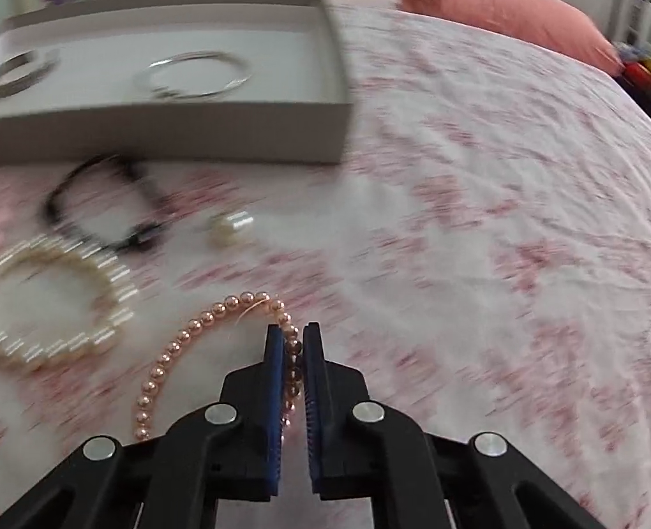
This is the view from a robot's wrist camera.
Query: the surface at (478, 355) vs the surface at (80, 401), which is further away
Result: the surface at (478, 355)
Query: Is distance camera to the surface at (202, 305) smaller than 28 centimetres? Return a boolean.
Result: true
Query: Which is the closer of the two, the surface at (191, 29) or the surface at (479, 217)?
Result: the surface at (479, 217)
Query: How far does the surface at (514, 57) sit from the surface at (191, 29)? (Unit: centimetres)
Result: 32.2 centimetres
